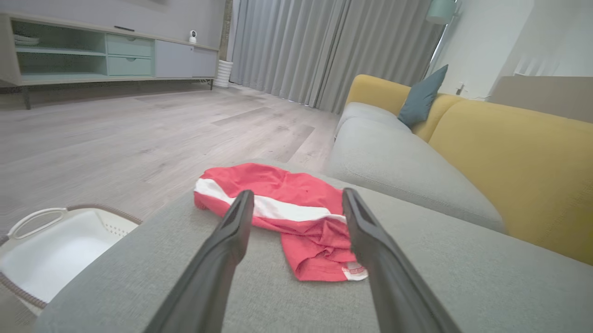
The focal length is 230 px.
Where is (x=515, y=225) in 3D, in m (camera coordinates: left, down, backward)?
(-0.684, 0.151, -0.681)

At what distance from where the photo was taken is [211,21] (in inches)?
112.17

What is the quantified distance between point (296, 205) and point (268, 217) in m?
0.05

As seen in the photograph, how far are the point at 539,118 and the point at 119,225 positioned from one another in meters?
1.39

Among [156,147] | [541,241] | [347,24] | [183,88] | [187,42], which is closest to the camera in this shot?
[541,241]

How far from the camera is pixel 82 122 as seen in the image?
1.24 meters

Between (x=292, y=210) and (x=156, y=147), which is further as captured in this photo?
(x=156, y=147)

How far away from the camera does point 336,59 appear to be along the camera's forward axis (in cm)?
342.5

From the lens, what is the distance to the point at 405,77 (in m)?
3.33

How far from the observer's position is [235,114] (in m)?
2.15

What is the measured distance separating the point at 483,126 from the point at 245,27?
3.66 m

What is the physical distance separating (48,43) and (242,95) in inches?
81.76

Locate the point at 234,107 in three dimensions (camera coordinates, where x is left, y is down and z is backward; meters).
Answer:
(0.663, -0.739, -2.408)

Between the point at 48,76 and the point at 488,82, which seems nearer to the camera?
the point at 48,76

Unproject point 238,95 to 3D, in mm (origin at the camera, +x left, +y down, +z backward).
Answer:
(775, -1079, -3013)

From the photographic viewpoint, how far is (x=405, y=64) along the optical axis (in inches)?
128.56

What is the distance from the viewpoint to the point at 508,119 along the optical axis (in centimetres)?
89.7

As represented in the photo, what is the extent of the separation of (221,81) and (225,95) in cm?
49.6

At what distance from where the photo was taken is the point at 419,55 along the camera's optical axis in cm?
317.9

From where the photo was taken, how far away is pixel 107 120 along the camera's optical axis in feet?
4.39

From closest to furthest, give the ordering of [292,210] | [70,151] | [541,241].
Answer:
[292,210]
[541,241]
[70,151]

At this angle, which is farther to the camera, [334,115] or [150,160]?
[334,115]

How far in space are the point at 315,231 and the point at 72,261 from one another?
22.65 inches
